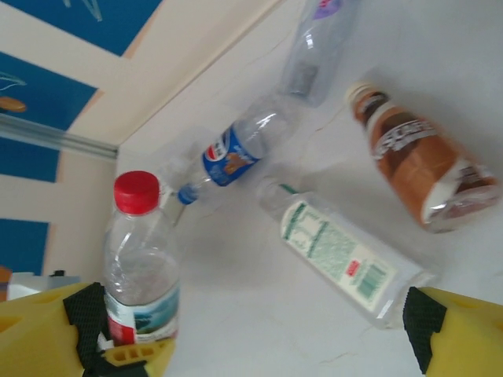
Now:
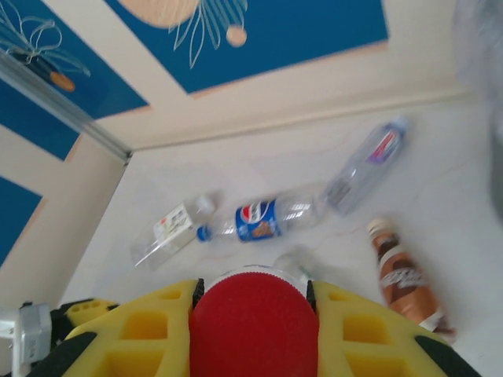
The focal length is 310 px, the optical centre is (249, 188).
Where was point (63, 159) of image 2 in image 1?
[53, 181]
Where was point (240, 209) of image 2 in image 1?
[205, 151]
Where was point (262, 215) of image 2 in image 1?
[226, 147]
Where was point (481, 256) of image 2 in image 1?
out of view
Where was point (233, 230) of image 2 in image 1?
[207, 177]
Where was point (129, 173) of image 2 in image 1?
[120, 168]
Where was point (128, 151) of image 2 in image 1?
[115, 149]
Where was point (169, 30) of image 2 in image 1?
out of view
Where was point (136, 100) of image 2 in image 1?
[84, 90]
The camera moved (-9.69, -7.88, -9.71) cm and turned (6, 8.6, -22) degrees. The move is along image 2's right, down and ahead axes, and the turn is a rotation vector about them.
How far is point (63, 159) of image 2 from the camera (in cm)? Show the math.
In image 1: (53, 181)
Lens distortion: small
With the camera's turn undone = (53, 181) rotated by (-6, -8.6, 22) degrees = (-3, 124)
Shift in x = -3 - 63 = -66 px
Pixels from centre = -3 - 249 = -252 px
Depth = (focal length · move right - pixels from centre · move ahead) / shift = (310 · (-9.69) - (-252) · (-9.71)) / (-66) = (-3003.9 - 2446.92) / (-66) = -5450.82 / (-66) = 82.6 cm
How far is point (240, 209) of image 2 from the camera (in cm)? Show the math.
In image 1: (205, 151)
Lens distortion: small
With the camera's turn undone = (205, 151) rotated by (-6, -8.6, 22) degrees = (169, 159)
Shift in x = 169 - 240 = -71 px
Pixels from centre = 169 - 249 = -80 px
Depth = (focal length · move right - pixels from centre · move ahead) / shift = (310 · (-9.69) - (-80) · (-9.71)) / (-71) = (-3003.9 - 776.8) / (-71) = -3780.7 / (-71) = 53.2 cm
